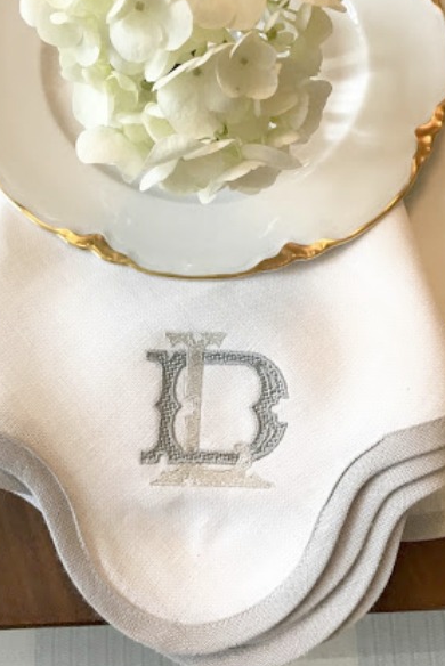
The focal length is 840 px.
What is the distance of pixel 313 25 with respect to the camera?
34 centimetres

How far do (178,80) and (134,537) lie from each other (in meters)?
0.21

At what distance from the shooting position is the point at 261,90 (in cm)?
33

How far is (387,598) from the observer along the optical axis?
16.9 inches

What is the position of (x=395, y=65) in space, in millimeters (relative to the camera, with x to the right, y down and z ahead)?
(94, -145, 451)

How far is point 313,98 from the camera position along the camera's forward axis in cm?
36

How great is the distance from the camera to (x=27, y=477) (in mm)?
391

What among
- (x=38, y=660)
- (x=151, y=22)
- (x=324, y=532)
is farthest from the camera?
(x=38, y=660)

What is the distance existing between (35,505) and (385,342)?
18cm

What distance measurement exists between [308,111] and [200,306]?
11 cm

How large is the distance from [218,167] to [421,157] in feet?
0.43

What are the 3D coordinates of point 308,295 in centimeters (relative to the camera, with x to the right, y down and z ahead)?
(4, -2, 42)

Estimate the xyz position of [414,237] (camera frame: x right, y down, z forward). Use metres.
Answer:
(0.10, -0.05, 0.43)

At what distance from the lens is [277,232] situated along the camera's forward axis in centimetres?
42

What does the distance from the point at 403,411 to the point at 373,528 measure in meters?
0.06

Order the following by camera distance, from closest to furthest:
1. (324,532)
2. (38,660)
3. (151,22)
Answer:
(151,22) < (324,532) < (38,660)

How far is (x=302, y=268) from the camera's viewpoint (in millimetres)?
421

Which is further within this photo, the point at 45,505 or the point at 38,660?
the point at 38,660

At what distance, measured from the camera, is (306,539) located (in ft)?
1.30

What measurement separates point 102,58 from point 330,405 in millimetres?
192

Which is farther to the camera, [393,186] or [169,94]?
[393,186]

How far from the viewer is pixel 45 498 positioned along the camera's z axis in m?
0.39
